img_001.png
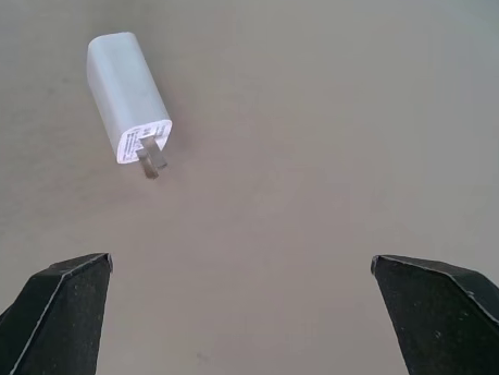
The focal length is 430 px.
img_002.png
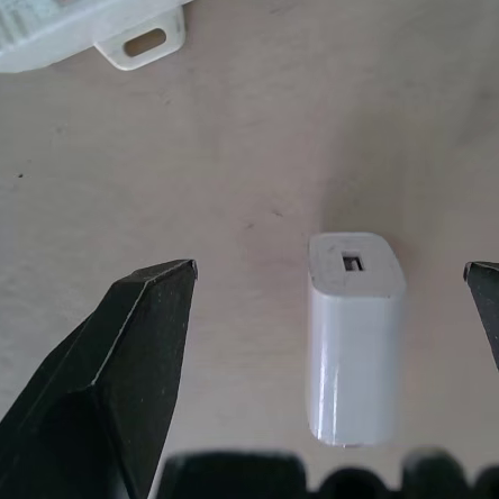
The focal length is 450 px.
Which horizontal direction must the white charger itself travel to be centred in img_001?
Right

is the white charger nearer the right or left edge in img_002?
Right

